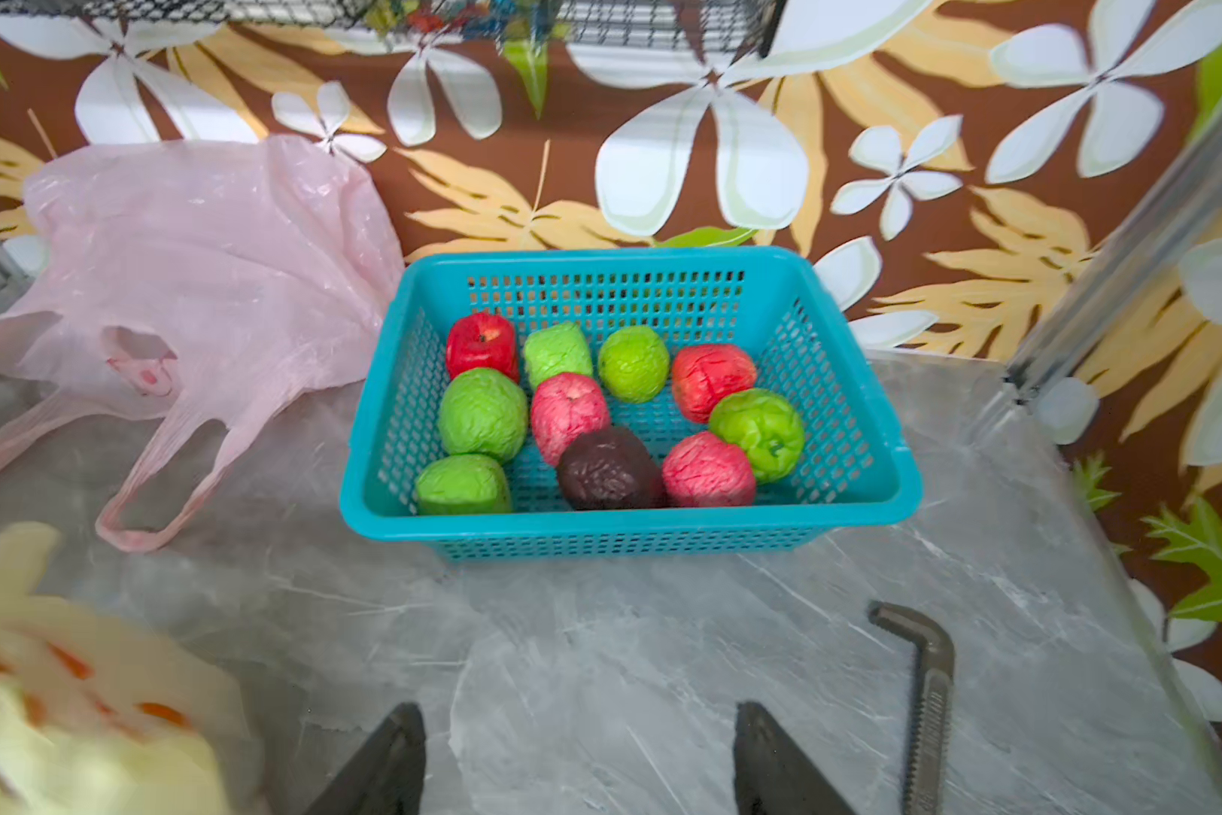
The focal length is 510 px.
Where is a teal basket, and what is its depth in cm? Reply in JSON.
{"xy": [745, 296], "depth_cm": 46.8}
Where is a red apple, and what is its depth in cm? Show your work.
Location: (484, 334)
Endpoints: (447, 343), (517, 348)
Size in the image = √((517 − 447)² + (348 − 343)²) = 70 px
True size ≈ 5.9 cm
Distance = focal length × true size ÷ size in the image = 510 × 5.9 ÷ 70 = 43.0 cm
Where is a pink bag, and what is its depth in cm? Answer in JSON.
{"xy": [208, 299], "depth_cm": 42.3}
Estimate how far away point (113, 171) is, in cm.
44.1
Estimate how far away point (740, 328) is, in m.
0.486
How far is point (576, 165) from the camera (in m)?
0.458
